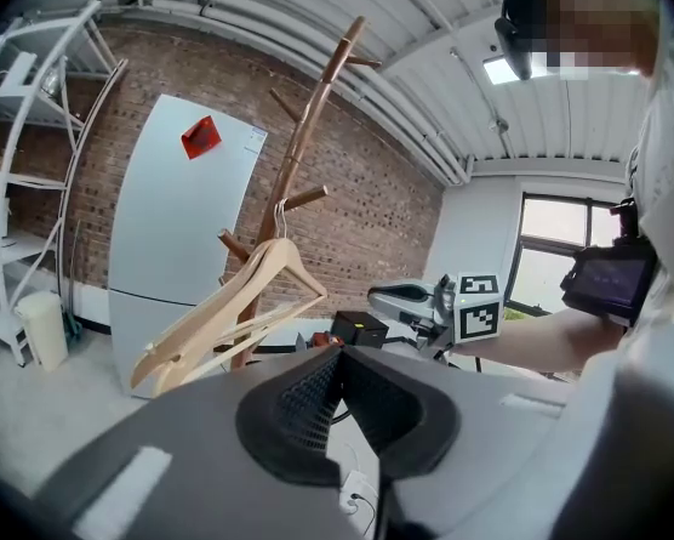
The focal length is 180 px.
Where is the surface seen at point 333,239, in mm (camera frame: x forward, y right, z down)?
(1707, -29, -286)

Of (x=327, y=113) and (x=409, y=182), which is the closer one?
(x=327, y=113)

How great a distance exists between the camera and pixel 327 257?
5.655 ft

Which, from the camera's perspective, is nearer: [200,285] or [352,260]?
[200,285]

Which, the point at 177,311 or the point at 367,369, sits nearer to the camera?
the point at 367,369

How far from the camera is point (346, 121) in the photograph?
1428mm

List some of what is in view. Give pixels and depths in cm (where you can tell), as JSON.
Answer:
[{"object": "white shelf rack", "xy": [24, 129]}, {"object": "white fridge", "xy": [175, 223], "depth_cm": 57.8}, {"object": "hanger", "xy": [236, 303]}, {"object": "stand", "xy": [308, 129], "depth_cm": 27.8}]

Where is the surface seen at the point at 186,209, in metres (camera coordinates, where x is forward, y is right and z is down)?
(0.587, -0.607, -0.233)

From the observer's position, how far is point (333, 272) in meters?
1.80

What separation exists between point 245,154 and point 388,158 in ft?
5.49

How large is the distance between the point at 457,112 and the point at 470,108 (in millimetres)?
162

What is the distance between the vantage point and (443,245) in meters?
2.47

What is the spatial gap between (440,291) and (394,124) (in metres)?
2.01

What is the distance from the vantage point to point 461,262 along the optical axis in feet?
7.33

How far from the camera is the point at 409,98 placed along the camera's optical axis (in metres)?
1.42

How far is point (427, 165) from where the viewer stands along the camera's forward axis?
211.6cm

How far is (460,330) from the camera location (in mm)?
208

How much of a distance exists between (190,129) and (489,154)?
3.09 meters
